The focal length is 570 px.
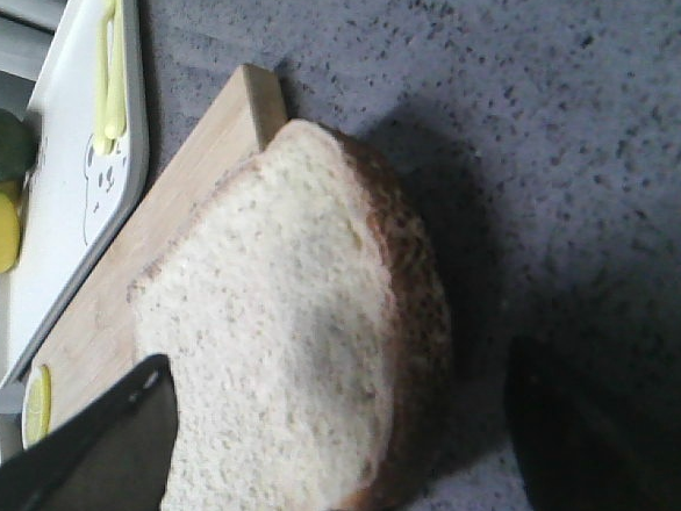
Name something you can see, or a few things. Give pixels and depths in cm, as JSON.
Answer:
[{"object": "bread", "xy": [292, 339], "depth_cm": 14.4}]

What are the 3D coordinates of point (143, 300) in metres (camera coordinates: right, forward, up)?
(-0.076, 0.221, -0.017)

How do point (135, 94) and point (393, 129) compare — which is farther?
point (135, 94)

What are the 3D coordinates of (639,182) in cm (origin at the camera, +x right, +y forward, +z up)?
(5.9, 11.5, 1.4)

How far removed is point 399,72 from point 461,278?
0.068 m

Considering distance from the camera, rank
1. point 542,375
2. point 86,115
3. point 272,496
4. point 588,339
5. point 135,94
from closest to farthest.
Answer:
point 542,375
point 588,339
point 272,496
point 135,94
point 86,115

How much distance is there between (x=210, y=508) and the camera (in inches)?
6.45

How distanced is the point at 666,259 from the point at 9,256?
23.96 inches

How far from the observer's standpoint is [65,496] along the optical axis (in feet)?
0.235

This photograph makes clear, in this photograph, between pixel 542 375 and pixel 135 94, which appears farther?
pixel 135 94

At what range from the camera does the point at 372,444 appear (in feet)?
0.393

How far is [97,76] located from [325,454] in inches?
13.93

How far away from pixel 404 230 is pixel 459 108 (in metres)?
0.045

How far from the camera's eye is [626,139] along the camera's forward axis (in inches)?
4.62

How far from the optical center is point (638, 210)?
0.375ft

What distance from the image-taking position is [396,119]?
0.172 m

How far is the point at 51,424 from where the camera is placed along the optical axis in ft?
1.183

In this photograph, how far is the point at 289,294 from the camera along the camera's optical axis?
14.7 cm
